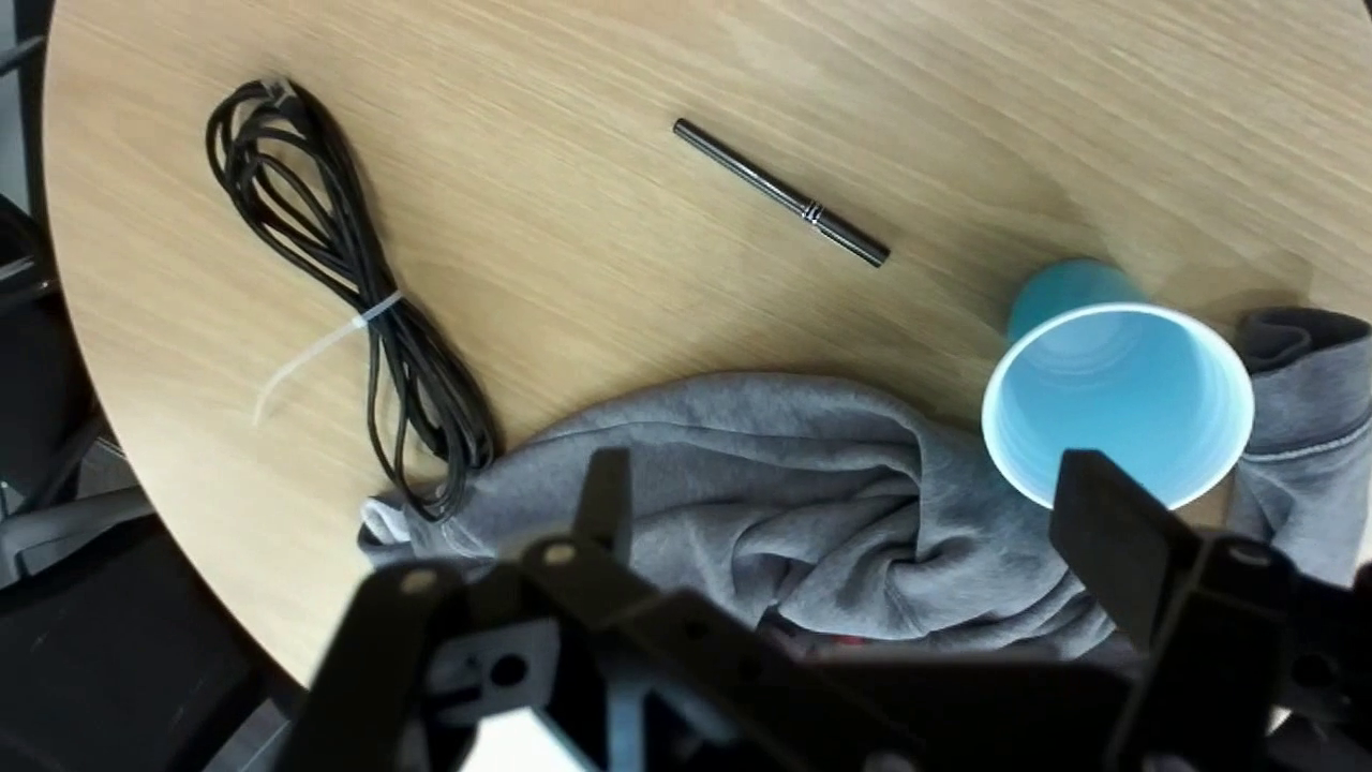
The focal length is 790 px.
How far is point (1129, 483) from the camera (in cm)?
14.0
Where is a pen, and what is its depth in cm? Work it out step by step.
Position in the image: (783, 192)
Opposite edges: (674, 123), (886, 261)
Apparent size = sqrt((886 - 674)^2 + (261 - 123)^2) = 253 px
Real size: about 13.7 cm
Depth = focal length * real size / apparent size = 790 * 13.7 / 253 = 42.8 cm
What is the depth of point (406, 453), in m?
0.60
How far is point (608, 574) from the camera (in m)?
0.11
